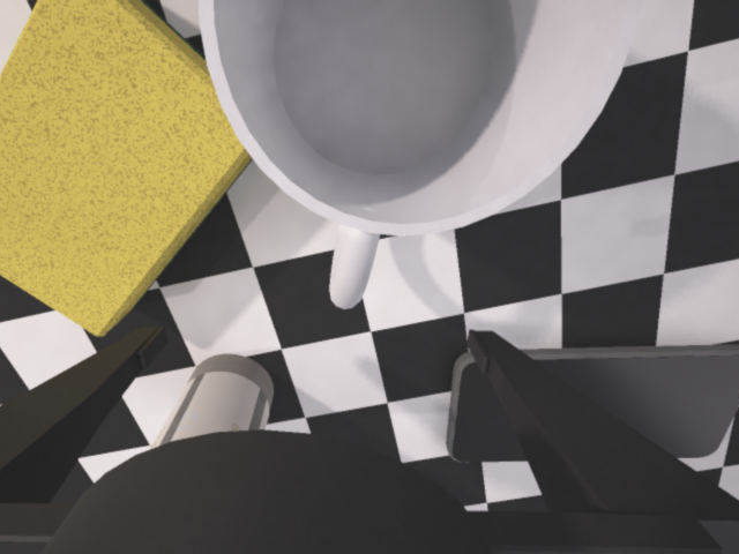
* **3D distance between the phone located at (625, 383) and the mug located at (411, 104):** 17.8 cm
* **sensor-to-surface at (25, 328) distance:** 18.5 cm
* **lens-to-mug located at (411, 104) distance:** 15.4 cm
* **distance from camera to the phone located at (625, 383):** 21.2 cm
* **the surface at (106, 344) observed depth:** 19.2 cm
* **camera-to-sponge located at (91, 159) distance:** 12.8 cm
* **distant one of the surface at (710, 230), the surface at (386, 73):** the surface at (710, 230)
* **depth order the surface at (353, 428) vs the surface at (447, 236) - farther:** the surface at (353, 428)
